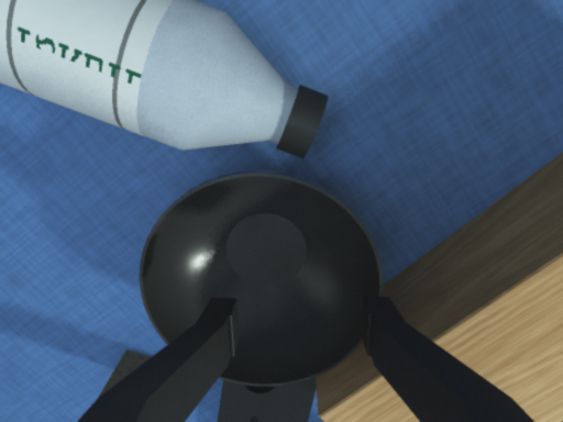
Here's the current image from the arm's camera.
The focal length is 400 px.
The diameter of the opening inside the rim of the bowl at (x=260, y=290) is 11.4 cm.
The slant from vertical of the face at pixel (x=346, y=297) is 38 deg.
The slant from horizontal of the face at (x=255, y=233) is 0 deg.
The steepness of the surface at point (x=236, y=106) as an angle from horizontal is 27 deg.
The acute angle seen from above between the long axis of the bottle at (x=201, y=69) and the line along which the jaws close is 22 deg.
